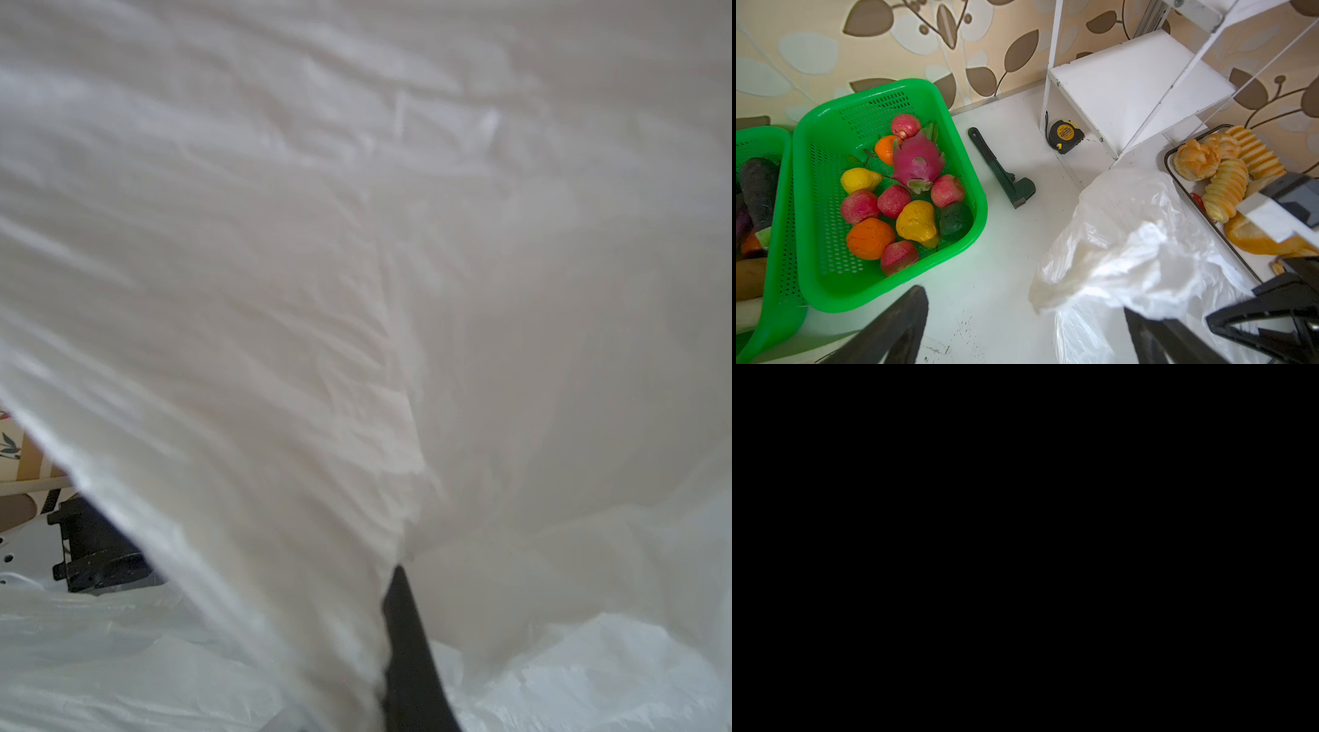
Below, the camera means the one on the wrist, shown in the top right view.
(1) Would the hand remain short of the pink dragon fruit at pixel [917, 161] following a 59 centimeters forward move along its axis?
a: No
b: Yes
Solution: a
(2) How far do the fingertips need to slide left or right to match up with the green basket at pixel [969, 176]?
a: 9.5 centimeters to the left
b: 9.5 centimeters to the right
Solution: a
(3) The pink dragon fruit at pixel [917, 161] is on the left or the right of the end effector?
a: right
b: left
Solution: b
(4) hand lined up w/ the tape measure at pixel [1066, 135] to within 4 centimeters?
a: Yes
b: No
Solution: b
